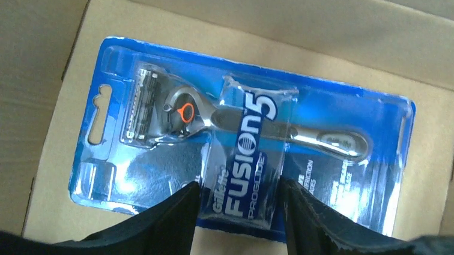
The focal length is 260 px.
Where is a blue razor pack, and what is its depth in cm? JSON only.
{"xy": [230, 125], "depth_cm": 13.2}
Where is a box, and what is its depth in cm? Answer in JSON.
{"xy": [405, 46], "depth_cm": 13.2}
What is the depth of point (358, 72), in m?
0.165
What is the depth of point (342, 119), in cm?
16.2
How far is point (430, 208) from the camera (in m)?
0.166
